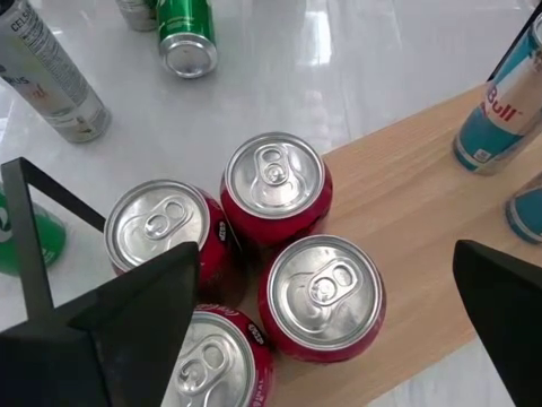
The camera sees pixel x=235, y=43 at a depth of 46.9 cm.
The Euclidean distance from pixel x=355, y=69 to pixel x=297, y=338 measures 36.4 cm.
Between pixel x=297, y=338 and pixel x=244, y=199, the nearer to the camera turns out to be pixel x=297, y=338.
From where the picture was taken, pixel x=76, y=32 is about 49.4 cm away.
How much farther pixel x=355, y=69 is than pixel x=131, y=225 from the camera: 24.6 cm.
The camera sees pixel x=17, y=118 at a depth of 44.0 cm.
